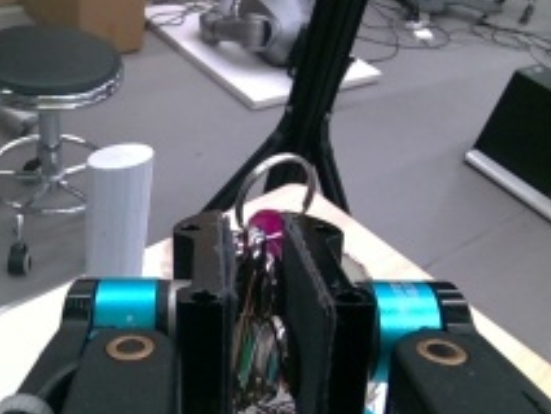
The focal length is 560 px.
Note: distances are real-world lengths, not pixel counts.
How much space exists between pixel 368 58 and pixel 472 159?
0.84 m

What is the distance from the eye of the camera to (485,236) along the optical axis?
178.1 centimetres

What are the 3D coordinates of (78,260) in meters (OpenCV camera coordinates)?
(-0.476, 0.128, 1.302)

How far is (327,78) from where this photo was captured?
4.331 feet

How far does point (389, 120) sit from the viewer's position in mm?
2250

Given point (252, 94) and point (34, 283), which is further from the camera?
point (252, 94)

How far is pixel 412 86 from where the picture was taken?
8.358ft

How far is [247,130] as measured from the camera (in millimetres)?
1944

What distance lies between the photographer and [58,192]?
4.572 feet

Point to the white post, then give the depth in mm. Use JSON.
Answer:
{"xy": [117, 208], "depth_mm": 166}

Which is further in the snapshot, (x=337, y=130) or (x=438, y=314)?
(x=337, y=130)

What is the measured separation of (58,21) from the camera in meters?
2.11

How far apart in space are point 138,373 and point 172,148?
5.684ft

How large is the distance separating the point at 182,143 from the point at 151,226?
428 mm

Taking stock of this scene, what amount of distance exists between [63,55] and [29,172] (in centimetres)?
38.3

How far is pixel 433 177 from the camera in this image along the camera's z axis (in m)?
1.99

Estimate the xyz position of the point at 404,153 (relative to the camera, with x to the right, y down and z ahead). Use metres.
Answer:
(0.446, -0.185, 2.071)

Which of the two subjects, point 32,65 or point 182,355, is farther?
point 32,65
